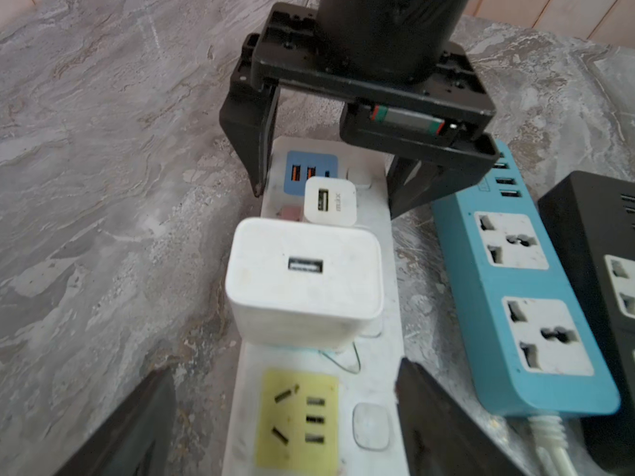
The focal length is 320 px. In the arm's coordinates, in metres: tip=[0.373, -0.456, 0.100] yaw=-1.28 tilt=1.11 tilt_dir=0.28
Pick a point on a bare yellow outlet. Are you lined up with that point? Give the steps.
Bare yellow outlet: at (295, 419)
Going straight down, the gripper lands at: (284, 401)
Offset right in the image ≈ 0.006 m
Offset up in the image ≈ -0.006 m
Image right, in the arm's axes = (cos(yaw), sin(yaw)) = (cos(-1.28), sin(-1.28)) = (0.287, -0.958)
Image up, in the arm's axes = (-sin(yaw), cos(yaw)) = (0.958, 0.287)
Move = offset right × image right + offset up × image up = 0.006 × (0.287, -0.958) + (-0.006) × (0.958, 0.287) = (-0.004, -0.007) m
New position = tip + move = (0.373, -0.456) + (-0.004, -0.007) = (0.369, -0.463) m
Distance to move = √((-0.004)² + (-0.007)²) = 0.008 m
Lined up (within 0.02 m)? 0.008 < 0.02, so yes
